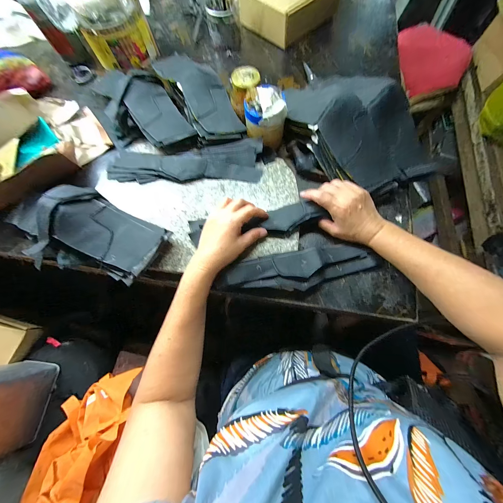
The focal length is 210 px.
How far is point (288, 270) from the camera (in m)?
0.344
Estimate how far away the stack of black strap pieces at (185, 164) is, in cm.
41.7
